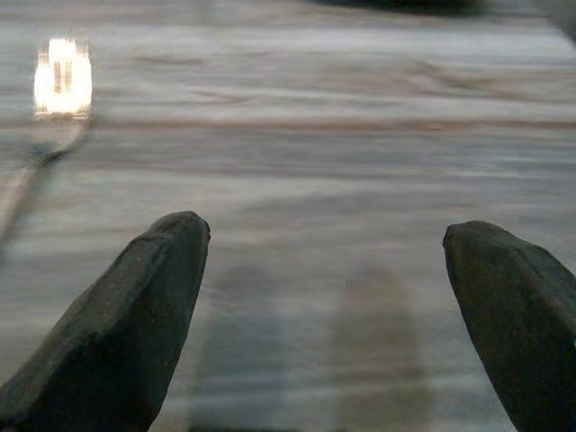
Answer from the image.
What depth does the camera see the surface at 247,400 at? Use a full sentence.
In this image, the depth of the surface at 247,400 is roughly 101 mm.

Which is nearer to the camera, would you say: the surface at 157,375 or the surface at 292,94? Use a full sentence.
In this photo, of the surface at 157,375 and the surface at 292,94, the one closer to the camera is the surface at 157,375.

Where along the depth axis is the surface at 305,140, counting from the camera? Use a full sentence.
The distance from the camera to the surface at 305,140 is 176 mm.

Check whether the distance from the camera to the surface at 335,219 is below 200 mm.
Yep

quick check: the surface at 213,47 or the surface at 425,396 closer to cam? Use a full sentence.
Between the surface at 213,47 and the surface at 425,396, the lens is nearest to the surface at 425,396.

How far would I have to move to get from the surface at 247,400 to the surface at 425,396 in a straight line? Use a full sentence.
A straight line from the surface at 247,400 to the surface at 425,396 would be 51 mm long.

